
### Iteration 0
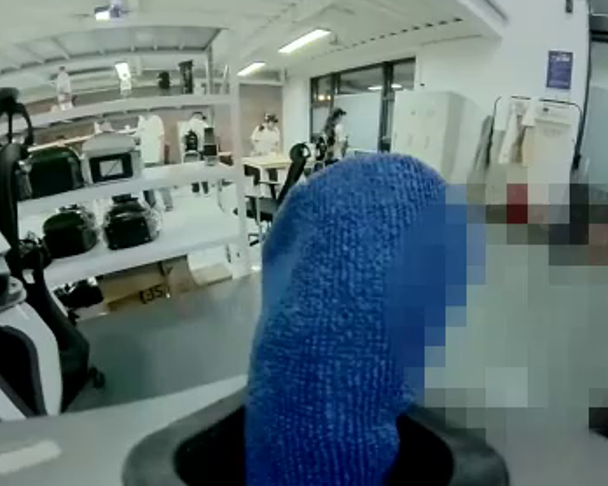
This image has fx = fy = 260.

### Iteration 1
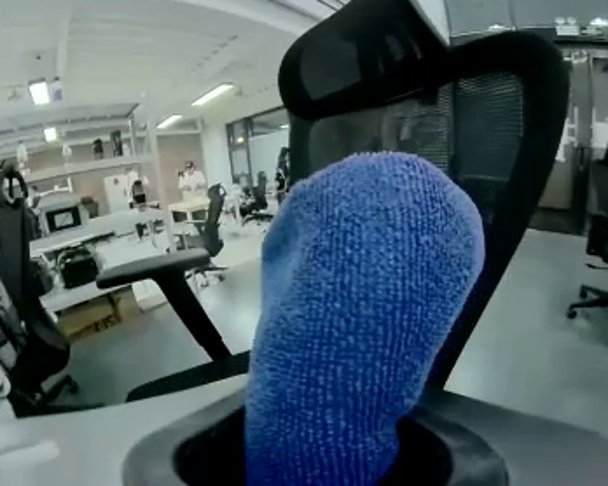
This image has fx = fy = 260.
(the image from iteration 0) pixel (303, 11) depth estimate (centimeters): 270
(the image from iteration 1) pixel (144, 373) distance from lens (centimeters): 126
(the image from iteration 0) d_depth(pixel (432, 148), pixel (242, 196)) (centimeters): 166
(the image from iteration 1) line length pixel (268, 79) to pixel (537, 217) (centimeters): 499
